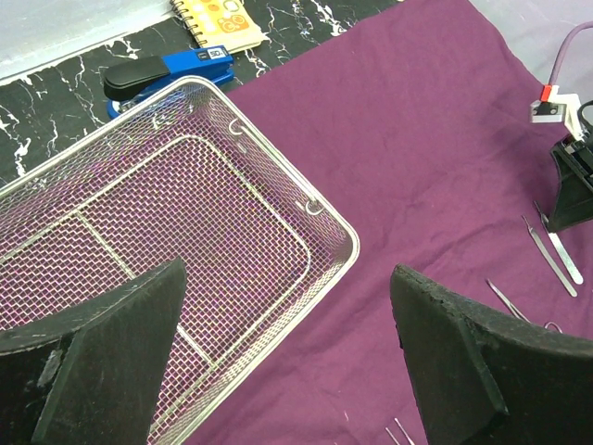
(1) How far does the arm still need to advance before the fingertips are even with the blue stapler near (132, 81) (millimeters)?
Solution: About 257 millimeters.
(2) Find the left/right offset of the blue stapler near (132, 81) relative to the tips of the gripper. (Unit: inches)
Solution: Left: 6.1 inches.
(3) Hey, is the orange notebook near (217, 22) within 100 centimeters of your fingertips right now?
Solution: Yes.
